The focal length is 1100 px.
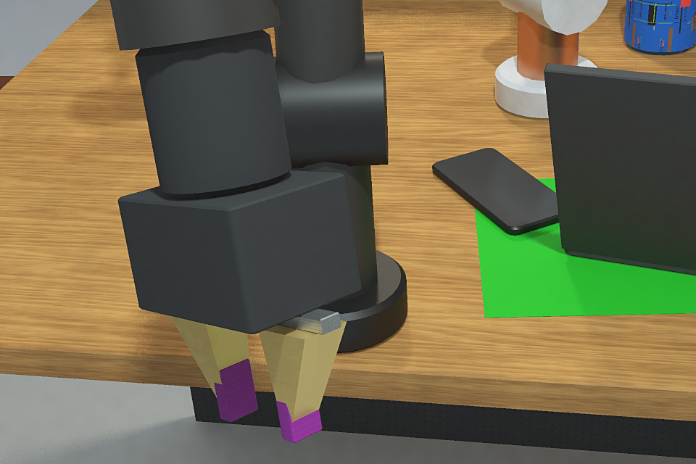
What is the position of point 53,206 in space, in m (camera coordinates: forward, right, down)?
(1.035, -0.277, -0.024)

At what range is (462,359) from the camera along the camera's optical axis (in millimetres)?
795

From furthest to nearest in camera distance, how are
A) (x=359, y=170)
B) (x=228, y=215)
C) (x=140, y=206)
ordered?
(x=359, y=170), (x=140, y=206), (x=228, y=215)

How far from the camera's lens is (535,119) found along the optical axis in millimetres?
1128

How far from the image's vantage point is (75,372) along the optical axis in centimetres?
84.8

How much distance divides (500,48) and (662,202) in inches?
20.87

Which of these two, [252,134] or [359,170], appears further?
[359,170]

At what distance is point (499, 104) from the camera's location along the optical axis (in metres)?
1.153

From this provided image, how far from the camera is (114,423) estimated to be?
209.6cm

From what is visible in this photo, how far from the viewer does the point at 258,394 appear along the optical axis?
2021 mm

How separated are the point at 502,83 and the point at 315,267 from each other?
30.40 inches

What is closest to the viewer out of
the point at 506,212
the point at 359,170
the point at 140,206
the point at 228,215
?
the point at 228,215

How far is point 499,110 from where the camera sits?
1.153 meters

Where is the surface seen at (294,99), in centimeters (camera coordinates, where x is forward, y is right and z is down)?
(72.6, -3.5, -8.7)

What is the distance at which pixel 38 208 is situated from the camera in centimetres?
103.4

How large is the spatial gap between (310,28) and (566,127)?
0.654 feet

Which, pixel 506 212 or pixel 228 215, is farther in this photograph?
pixel 506 212

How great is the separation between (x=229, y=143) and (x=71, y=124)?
0.846 meters

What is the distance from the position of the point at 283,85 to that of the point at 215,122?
343 millimetres

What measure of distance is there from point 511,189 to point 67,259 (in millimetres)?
396

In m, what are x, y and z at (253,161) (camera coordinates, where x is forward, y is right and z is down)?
(0.397, -0.034, -0.026)

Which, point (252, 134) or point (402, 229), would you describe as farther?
point (402, 229)

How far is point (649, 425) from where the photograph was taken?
6.213 ft
